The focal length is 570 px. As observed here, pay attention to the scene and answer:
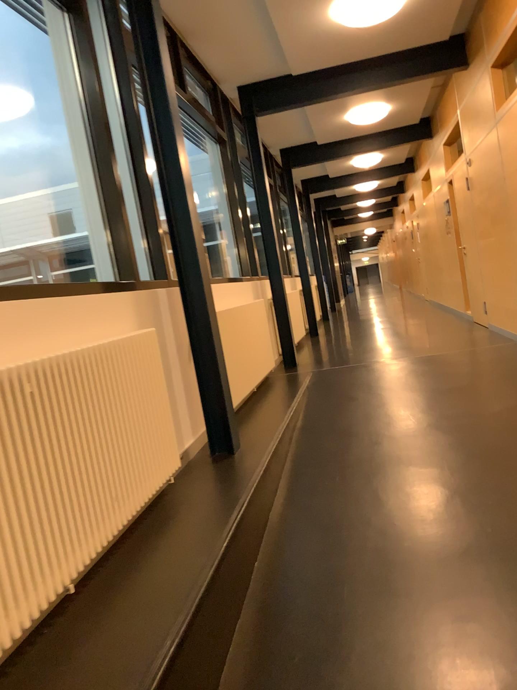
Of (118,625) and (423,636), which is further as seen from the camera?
(423,636)

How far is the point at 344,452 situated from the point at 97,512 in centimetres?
194

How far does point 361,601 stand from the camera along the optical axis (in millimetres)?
2201

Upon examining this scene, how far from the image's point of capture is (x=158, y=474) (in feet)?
8.95

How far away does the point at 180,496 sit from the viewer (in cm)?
284

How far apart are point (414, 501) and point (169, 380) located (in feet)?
5.01

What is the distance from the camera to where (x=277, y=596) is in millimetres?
2342

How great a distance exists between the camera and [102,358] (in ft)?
7.71

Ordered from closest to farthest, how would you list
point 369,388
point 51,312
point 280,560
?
point 51,312 → point 280,560 → point 369,388

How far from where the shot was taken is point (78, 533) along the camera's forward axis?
1976 mm

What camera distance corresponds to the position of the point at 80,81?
3043 millimetres

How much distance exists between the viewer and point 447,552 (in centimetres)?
240

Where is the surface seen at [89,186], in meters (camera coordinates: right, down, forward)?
(-0.92, -0.83, 3.12)

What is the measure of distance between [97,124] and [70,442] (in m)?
1.93

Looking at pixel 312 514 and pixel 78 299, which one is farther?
pixel 312 514

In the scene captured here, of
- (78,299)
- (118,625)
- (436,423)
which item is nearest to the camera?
(118,625)

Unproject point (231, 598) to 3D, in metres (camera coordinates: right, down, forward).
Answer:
(-0.10, 0.97, 2.13)

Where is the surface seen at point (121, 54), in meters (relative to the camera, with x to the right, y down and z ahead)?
(-0.82, -1.71, 3.44)

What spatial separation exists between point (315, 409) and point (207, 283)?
1658 mm

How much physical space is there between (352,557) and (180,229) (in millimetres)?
2029

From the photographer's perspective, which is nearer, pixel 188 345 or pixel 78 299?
pixel 78 299

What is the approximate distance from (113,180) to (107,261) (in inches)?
18.4

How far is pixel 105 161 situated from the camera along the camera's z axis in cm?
320
